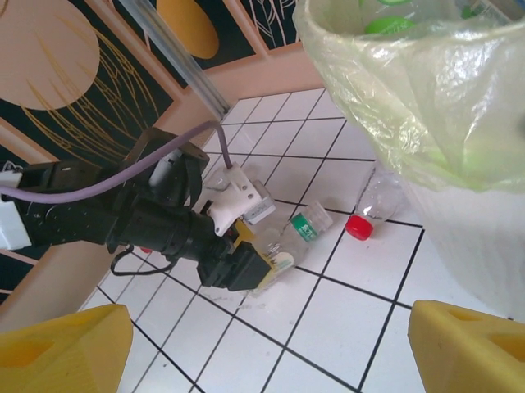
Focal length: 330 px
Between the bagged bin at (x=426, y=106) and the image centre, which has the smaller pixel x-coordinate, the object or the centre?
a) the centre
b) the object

a

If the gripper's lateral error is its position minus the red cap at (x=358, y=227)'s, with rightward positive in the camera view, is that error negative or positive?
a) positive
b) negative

b

